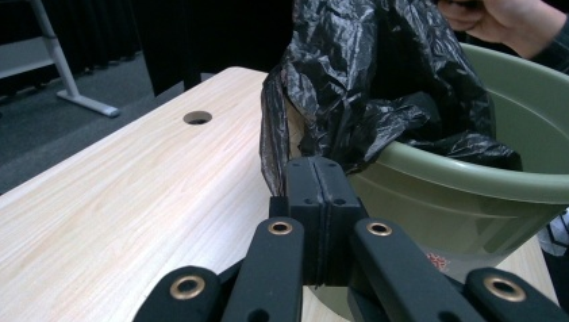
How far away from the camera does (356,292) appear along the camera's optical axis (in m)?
0.07

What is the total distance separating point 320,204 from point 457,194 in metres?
0.09

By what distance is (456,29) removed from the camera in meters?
0.40

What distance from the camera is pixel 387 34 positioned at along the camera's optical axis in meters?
0.18

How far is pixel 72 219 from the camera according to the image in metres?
0.33

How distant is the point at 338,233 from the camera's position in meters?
0.08

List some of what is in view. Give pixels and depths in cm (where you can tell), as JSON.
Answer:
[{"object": "bin", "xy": [472, 187], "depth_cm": 11.5}, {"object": "bag", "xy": [376, 73]}]

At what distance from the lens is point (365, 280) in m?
0.07

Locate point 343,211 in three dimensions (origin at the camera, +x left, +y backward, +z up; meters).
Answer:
(-0.016, -0.079, -0.014)

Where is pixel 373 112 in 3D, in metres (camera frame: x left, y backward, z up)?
(-0.043, -0.140, 0.023)

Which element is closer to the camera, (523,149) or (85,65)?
(523,149)

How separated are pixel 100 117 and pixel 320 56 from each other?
1.98 m

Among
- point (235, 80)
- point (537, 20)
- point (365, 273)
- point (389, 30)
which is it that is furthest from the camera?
point (235, 80)

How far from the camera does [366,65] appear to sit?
146mm

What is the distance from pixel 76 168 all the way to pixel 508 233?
47.1 cm

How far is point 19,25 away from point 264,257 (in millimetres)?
2362

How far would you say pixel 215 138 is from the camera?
472 millimetres

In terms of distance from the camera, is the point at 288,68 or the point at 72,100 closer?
the point at 288,68
